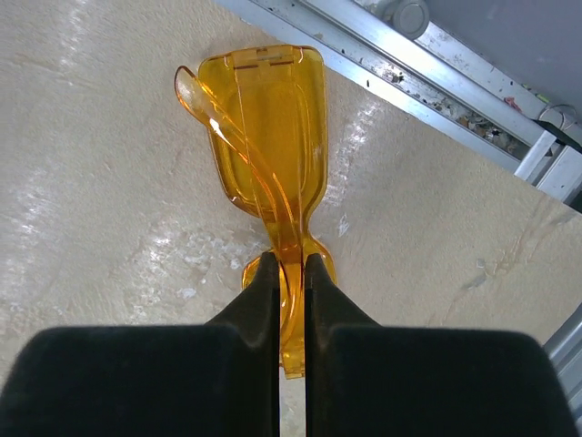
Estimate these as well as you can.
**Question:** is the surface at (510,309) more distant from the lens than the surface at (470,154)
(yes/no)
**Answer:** yes

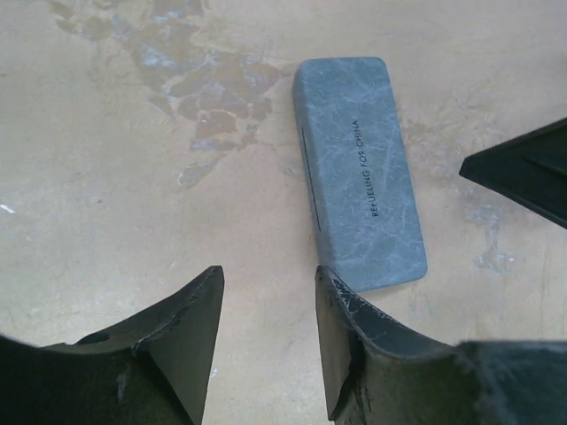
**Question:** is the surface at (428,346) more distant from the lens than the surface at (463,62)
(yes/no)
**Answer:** no

